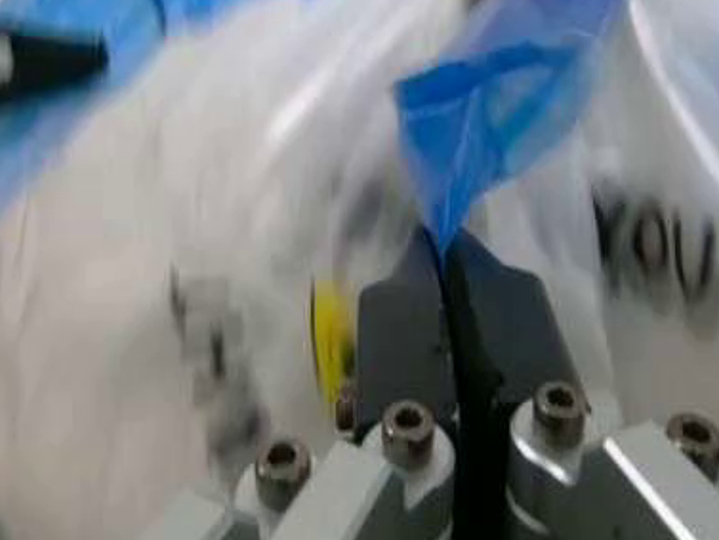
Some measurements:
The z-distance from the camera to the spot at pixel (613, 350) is 34.5 cm.
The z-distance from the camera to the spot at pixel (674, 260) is 30.1 cm.
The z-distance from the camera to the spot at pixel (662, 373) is 31.6 cm.
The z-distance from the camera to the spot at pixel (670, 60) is 30.7 cm.
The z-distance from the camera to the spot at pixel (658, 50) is 30.9 cm.
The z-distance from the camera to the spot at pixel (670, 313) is 30.8 cm.
